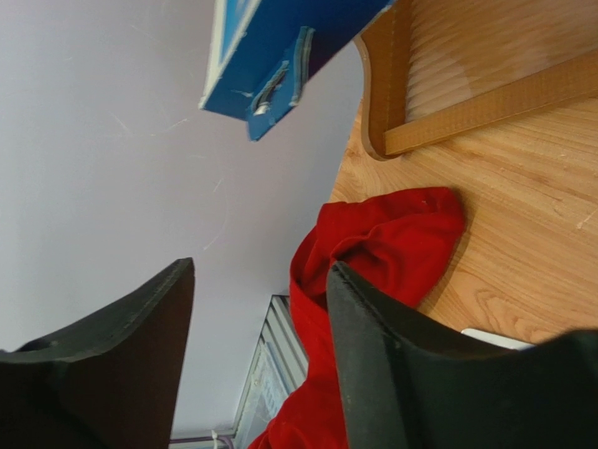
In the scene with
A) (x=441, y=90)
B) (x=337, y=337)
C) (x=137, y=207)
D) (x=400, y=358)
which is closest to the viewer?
(x=400, y=358)

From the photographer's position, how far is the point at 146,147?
0.434 metres

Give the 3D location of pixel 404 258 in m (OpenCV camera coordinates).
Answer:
(0.080, 0.026, 0.317)

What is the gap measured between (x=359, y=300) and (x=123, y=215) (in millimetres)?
420

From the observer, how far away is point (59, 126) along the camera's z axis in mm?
393

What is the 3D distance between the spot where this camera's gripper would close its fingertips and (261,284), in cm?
43.7

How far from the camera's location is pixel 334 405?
32.1cm

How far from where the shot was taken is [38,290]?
0.461 m

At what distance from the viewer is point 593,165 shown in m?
0.225

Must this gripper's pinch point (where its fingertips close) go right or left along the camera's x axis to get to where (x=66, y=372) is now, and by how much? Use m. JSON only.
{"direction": "left", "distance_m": 0.017}

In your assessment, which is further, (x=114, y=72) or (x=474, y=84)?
(x=114, y=72)

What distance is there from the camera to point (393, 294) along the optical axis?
315 millimetres

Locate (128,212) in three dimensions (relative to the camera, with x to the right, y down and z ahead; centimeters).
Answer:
(-20.3, -1.4, 45.9)

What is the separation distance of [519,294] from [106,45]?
1.342 feet

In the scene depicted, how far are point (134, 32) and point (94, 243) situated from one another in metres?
0.242

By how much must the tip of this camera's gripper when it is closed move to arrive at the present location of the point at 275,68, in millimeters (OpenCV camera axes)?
(7, -69, -13)

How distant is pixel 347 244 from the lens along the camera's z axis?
343mm

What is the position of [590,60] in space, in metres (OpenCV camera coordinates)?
(0.140, -0.079, 0.207)

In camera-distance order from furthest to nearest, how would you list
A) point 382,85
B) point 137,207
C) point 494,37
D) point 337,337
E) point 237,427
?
point 237,427, point 137,207, point 382,85, point 494,37, point 337,337

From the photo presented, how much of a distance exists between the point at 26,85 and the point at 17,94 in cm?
1.2

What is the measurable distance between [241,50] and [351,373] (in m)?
0.106

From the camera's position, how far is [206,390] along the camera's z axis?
63.6cm

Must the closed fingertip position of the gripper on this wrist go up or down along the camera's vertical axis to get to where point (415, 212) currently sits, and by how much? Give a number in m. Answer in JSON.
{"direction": "up", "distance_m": 0.025}

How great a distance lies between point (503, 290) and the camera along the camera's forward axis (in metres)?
0.264

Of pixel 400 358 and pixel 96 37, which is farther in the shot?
pixel 96 37

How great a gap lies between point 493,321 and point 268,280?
1.159ft

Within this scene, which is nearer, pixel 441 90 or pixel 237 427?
pixel 441 90
